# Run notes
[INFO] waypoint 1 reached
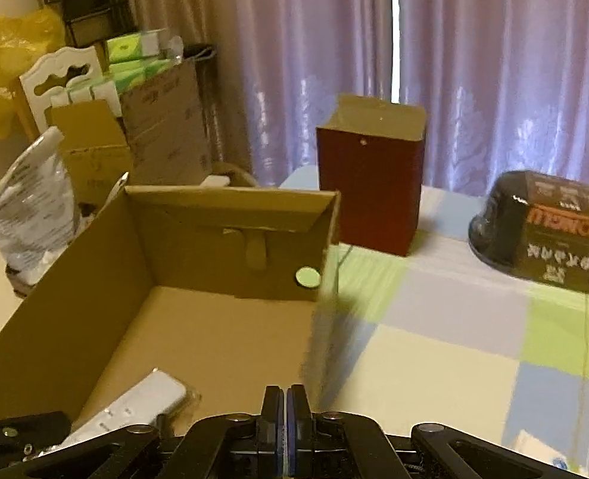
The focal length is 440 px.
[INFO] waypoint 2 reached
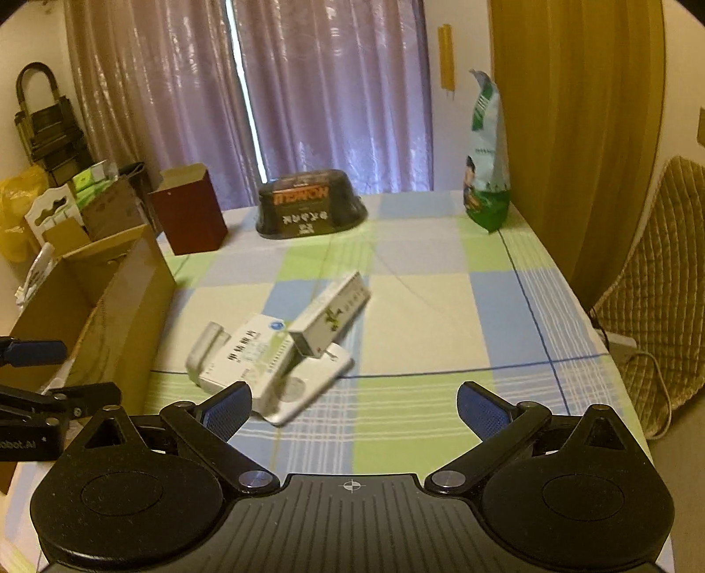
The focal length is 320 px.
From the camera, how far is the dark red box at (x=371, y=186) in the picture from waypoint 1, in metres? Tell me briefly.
Close to 0.475 m.
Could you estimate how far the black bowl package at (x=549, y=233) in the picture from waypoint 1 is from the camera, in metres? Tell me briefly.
Roughly 0.435 m.
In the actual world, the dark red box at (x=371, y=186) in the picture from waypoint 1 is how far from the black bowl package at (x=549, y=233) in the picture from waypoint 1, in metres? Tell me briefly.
About 0.208 m apart.
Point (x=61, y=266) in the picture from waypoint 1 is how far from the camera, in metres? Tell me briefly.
0.324 m from the camera.
